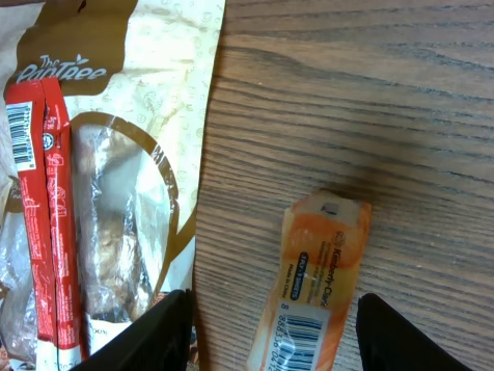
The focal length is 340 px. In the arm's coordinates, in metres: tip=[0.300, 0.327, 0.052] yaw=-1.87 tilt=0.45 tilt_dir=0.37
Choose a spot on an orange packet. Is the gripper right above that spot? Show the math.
Orange packet: at (317, 296)
Going straight down, the gripper lands at: (280, 303)
Offset right in the picture ~ 0.011 m
Offset up in the picture ~ 0.003 m
Picture right, in the arm's axes = (cos(yaw), sin(yaw)) = (cos(-1.87), sin(-1.87)) = (-0.295, -0.956)
Picture up, in the arm's axes = (-sin(yaw), cos(yaw)) = (0.956, -0.295)
Move = offset right * picture right + offset up * picture up = 0.011 * (-0.295, -0.956) + 0.003 * (0.956, -0.295) = (0.000, -0.011) m
Target = tip + move = (0.300, 0.327) + (0.000, -0.011) = (0.300, 0.316) m
Length of the move = sqrt(0.000**2 + (-0.011)**2) = 0.011 m
Lined up (within 0.02 m)? 0.011 < 0.02, so yes
